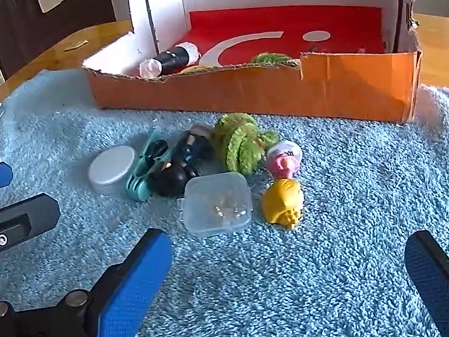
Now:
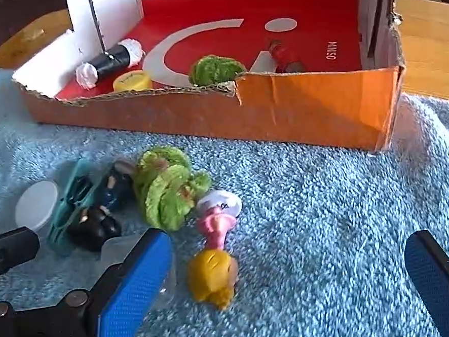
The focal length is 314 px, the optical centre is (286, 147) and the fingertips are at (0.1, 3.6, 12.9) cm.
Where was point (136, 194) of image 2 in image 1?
[215, 146]
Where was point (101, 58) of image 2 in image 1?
[161, 56]
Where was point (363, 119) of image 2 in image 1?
[393, 93]
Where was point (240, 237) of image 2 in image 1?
[302, 179]
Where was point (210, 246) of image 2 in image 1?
[281, 178]
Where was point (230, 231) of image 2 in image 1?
[295, 171]
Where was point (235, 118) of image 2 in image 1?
[291, 96]
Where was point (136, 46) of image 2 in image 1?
[193, 48]
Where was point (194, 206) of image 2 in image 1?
[265, 154]
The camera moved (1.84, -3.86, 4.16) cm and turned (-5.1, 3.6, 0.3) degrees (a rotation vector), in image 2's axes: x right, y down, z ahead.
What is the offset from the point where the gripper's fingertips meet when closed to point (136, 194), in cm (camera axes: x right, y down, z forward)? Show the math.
In image 1: (215, 146)
Lens distortion: significant, but it mostly cancels in the depth
Without the rotation = (215, 146) rotated by (5.1, -3.6, -0.3) degrees = (193, 118)
Disparity in y = 118 - 194 = -76 px
Pixels from centre = 118 - 147 = -29 px
Depth = (focal length * move down - pixels from centre * move ahead) / disparity = (314 * (-3.86) - (-29) * 4.16) / (-76) = (-1212.04 - (-120.64)) / (-76) = -1091.4 / (-76) = 14.4 cm
Right of the camera ~ -7.6 cm
Down from the camera ~ 2.4 cm
Offset = (right, down, depth) - fingertips = (-7.6, 2.4, 14.4) - (0.1, 3.6, 12.9) = (-7.7, -1.2, 1.5) cm
Between the fingers? no
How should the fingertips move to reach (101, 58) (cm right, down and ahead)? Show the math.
In image 1: (161, 56)
Lens distortion: too large to triangulate
Estimated depth ~ 22.3 cm
Right of the camera ~ -15.6 cm
Down from the camera ~ -7.5 cm
Offset = (right, down, depth) - fingertips = (-15.6, -7.5, 22.3) - (0.1, 3.6, 12.9) = (-15.7, -11.1, 9.4) cm
Between the fingers? no
